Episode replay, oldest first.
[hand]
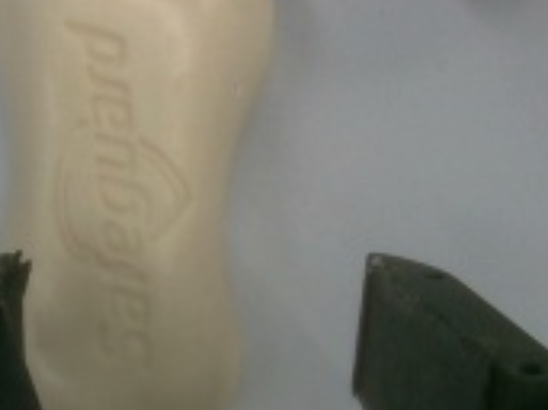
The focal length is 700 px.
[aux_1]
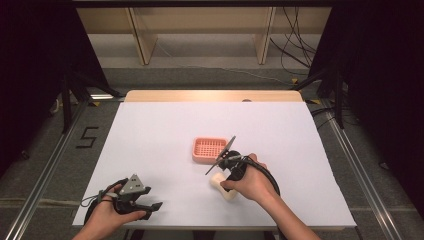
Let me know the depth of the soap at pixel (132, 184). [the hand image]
Roughly 12.3 cm.
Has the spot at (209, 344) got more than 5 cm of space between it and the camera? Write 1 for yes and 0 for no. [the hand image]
1
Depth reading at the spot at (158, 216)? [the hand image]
Roughly 12.4 cm.
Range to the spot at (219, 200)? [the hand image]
Roughly 13.2 cm.
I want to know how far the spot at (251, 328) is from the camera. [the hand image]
Roughly 15.2 cm.
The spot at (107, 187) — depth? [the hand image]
Roughly 12.3 cm.
